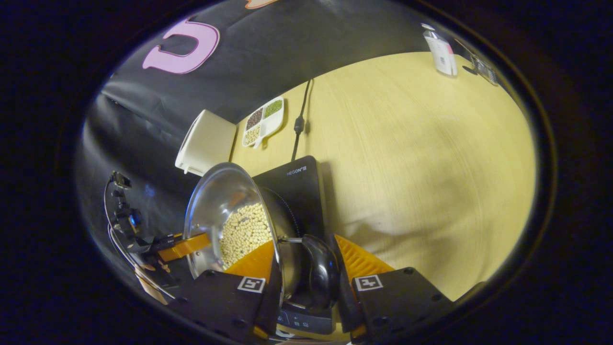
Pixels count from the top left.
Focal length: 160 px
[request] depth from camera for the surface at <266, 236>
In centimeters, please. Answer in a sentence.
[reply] The surface at <266, 236> is at a depth of 19.4 centimeters.
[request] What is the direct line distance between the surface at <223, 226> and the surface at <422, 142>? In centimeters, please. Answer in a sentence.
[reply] A straight line from the surface at <223, 226> to the surface at <422, 142> would be 37.8 centimeters long.
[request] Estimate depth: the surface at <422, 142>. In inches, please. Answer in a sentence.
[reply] The surface at <422, 142> has a depth from the camera of 6.8 inches.
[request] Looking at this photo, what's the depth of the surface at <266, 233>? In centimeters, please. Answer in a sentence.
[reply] Measured from the camera, the surface at <266, 233> is 19.6 centimeters away.
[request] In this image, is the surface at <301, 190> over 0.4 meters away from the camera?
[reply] no
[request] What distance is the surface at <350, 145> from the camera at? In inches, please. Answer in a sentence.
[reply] The surface at <350, 145> has a depth from the camera of 9.5 inches.
